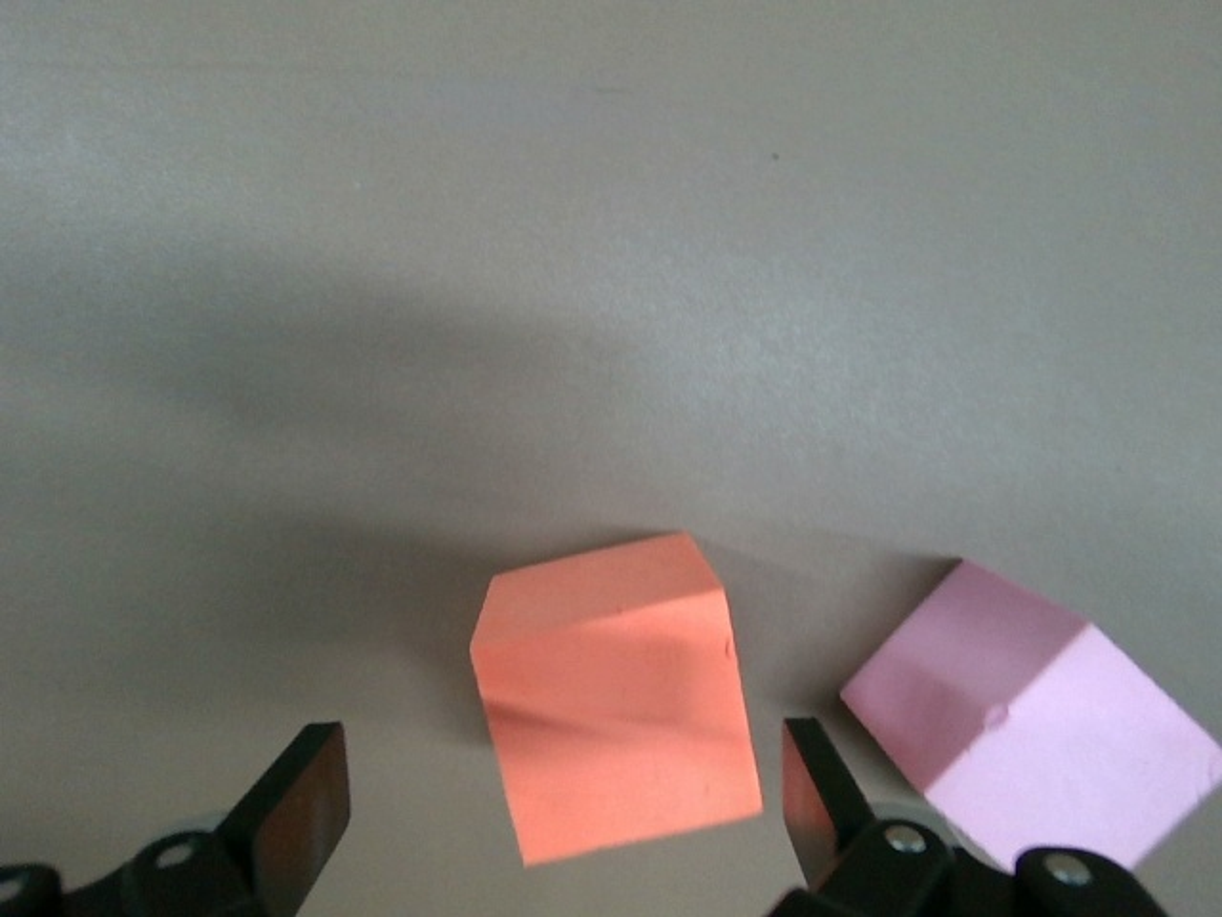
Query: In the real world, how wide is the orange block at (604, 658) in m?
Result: 0.060 metres
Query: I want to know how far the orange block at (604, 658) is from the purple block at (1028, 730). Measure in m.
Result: 0.108 metres
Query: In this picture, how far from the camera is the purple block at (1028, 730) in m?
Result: 0.182 metres
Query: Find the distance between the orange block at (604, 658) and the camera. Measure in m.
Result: 0.172 metres
